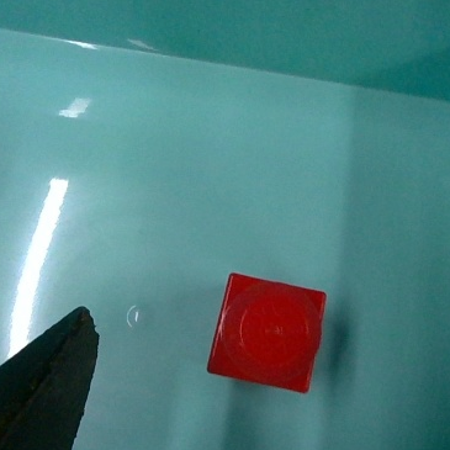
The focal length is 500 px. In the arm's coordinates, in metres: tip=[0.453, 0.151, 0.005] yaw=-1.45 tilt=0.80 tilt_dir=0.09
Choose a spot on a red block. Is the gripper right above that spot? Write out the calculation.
Red block: at (268, 333)
Where the gripper would land: (281, 347)
Gap right in the picture ~ -0.004 m
Gap up in the picture ~ 0.003 m
Picture right, in the arm's axes = (cos(yaw), sin(yaw)) = (cos(-1.45), sin(-1.45)) = (0.121, -0.993)
Picture up, in the arm's axes = (-sin(yaw), cos(yaw)) = (0.993, 0.121)
Move = gap right * picture right + gap up * picture up = -0.004 * (0.121, -0.993) + 0.003 * (0.993, 0.121) = (0.002, 0.004) m
Goal = tip + move = (0.453, 0.151) + (0.002, 0.004) = (0.455, 0.155) m
Distance to move = sqrt(0.002**2 + 0.004**2) = 0.004 m
Lined up (within 0.02 m)? 0.004 < 0.02, so yes
